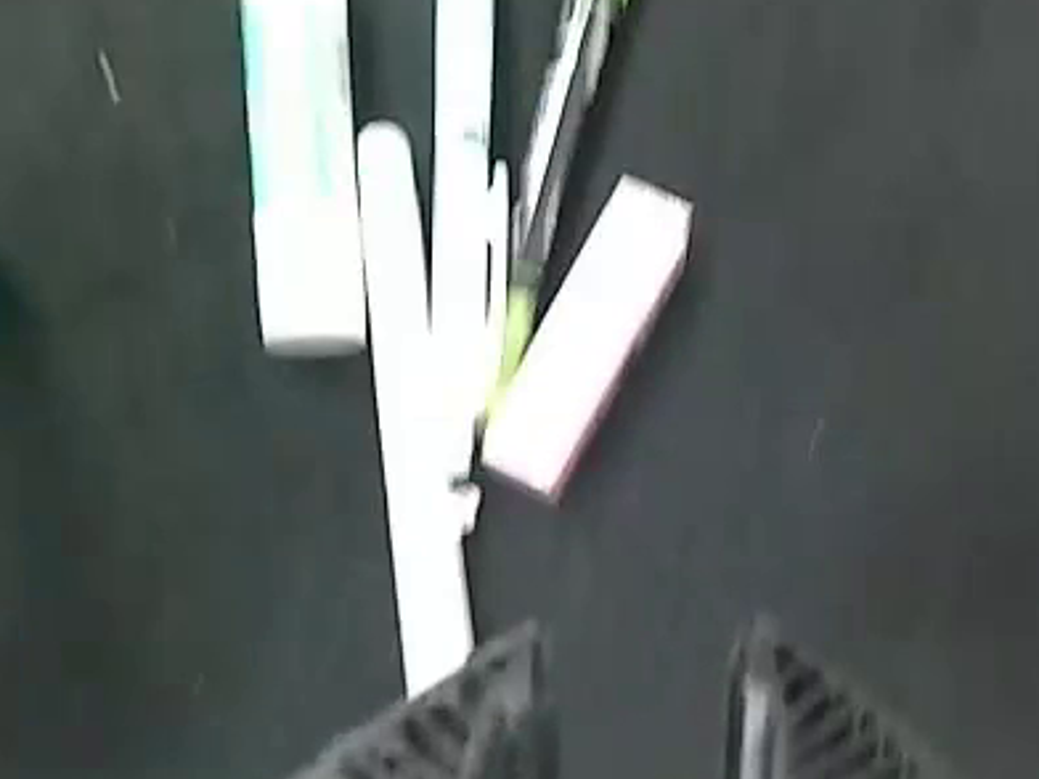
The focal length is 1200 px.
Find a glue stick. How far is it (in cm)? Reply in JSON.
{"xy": [298, 131], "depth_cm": 24.1}
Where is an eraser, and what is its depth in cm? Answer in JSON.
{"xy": [581, 337], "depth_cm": 24.6}
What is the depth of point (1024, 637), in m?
0.25
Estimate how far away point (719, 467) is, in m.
0.25
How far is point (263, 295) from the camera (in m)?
0.24
